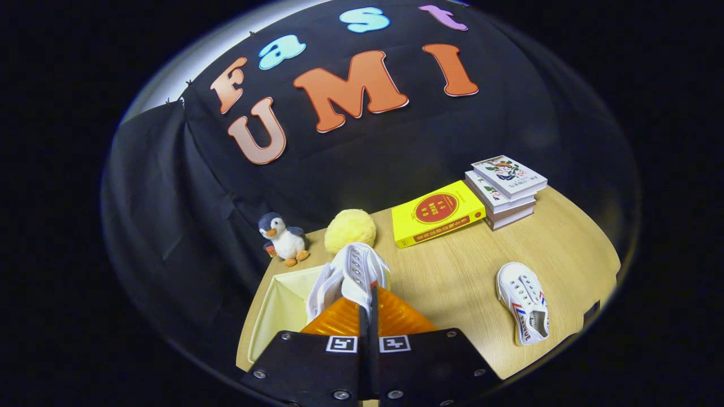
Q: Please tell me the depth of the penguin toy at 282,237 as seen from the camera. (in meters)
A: 0.594
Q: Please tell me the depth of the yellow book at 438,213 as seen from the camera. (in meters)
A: 0.489
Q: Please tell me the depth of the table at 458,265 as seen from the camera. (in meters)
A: 0.381
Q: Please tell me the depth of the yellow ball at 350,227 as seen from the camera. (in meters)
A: 0.504
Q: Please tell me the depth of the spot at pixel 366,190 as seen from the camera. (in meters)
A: 0.778
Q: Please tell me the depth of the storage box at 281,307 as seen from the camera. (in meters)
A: 0.320
